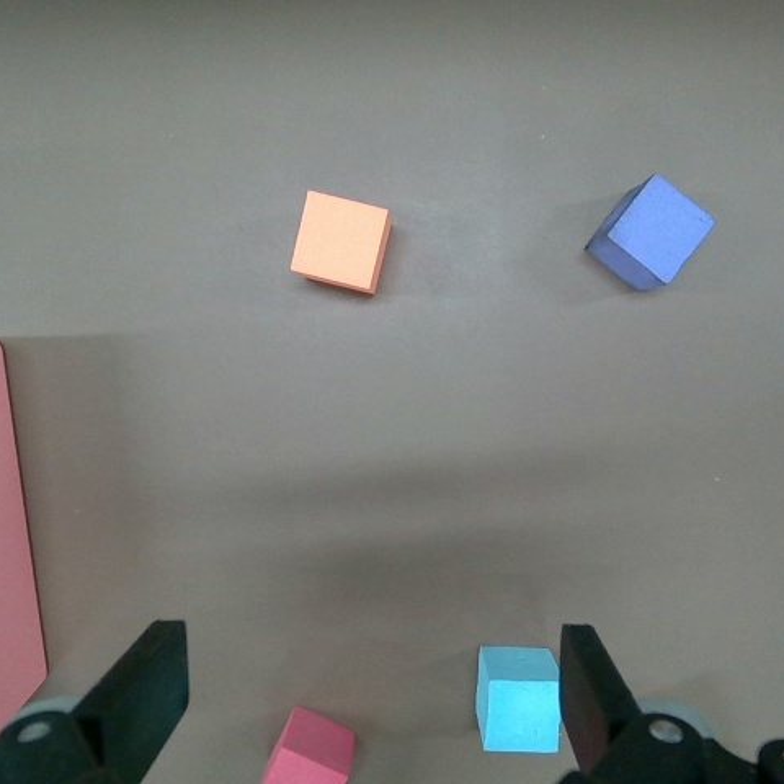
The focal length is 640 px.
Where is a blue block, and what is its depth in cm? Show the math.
Position in the image: (657, 227)
Opposite edges: (618, 275), (682, 195)
Apparent size = sqrt((682 - 618)**2 + (275 - 195)**2) = 102 px
Real size ~ 7.6 cm
Distance = focal length * real size / apparent size = 640 * 7.6 / 102 = 47.7 cm
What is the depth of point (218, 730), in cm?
55.2
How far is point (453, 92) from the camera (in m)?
0.505
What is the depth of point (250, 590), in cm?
54.1
